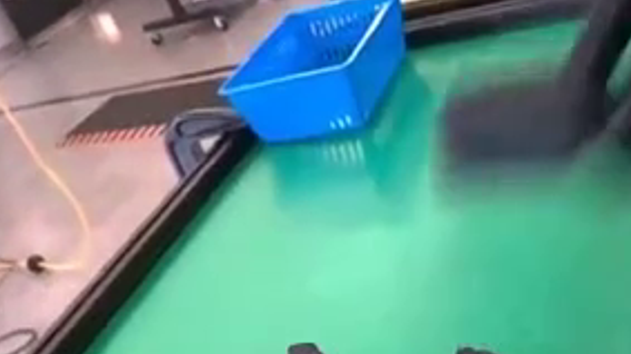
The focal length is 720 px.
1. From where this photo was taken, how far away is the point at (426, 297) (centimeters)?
35.7 centimeters
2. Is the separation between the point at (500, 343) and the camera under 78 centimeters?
Yes
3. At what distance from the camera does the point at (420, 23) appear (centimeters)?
64.1 centimeters
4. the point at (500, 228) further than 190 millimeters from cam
Yes
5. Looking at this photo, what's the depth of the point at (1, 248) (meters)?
2.835 meters
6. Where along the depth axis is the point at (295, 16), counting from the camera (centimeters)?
65.1 centimeters
